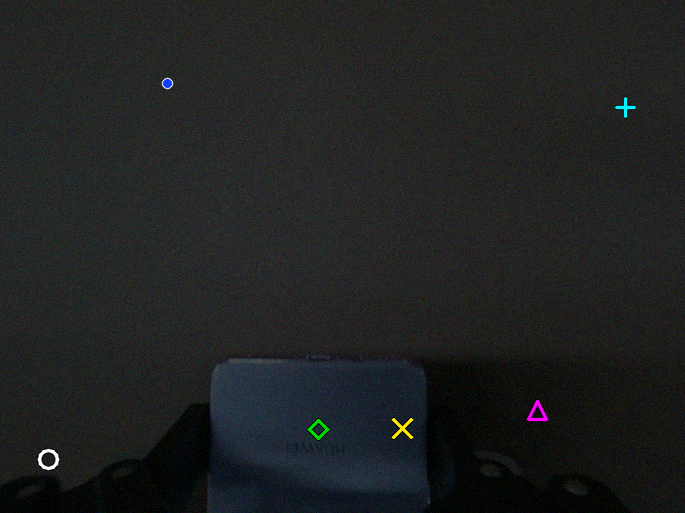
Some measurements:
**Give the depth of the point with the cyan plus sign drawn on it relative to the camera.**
0.164 m

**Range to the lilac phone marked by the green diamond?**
0.136 m

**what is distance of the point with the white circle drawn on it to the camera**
0.156 m

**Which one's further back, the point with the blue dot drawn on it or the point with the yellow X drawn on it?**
The point with the blue dot drawn on it

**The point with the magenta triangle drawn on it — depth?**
0.155 m

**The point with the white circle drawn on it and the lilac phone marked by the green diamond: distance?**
0.108 m

